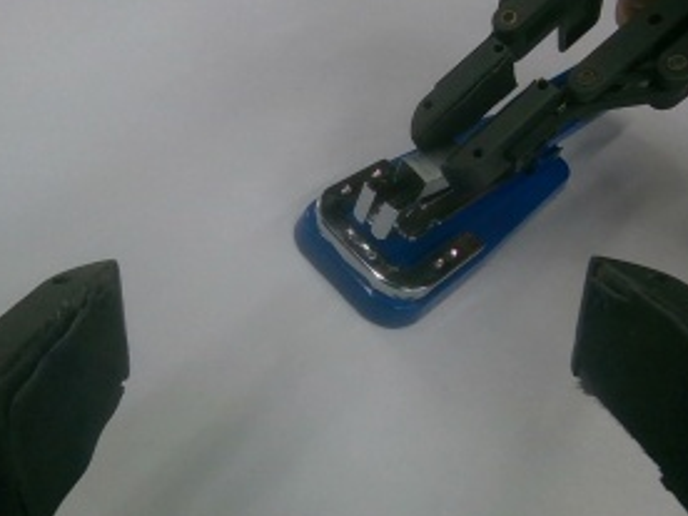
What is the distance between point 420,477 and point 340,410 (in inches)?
1.19

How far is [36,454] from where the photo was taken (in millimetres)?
63

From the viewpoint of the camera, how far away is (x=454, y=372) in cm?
18.9

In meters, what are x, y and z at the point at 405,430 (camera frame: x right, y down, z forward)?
(0.019, 0.054, 0.172)

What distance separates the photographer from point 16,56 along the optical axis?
0.23m

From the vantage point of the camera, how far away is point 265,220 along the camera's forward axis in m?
0.21

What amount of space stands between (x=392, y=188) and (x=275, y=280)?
2.06 inches

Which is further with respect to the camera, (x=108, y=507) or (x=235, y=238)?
(x=235, y=238)

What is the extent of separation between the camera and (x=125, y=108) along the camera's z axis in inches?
8.83

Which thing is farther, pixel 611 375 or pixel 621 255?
pixel 621 255

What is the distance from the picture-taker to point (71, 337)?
7.1 centimetres

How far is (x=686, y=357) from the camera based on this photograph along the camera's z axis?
0.241 feet

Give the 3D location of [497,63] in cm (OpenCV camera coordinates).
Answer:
(4.8, -6.1, 17.3)

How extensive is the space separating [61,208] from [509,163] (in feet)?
0.51

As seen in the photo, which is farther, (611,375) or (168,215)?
(168,215)

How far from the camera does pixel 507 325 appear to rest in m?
0.21

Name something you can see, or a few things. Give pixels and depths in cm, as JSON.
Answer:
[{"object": "silver strip", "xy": [422, 170], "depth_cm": 18.1}]

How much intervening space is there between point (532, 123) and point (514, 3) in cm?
4.1
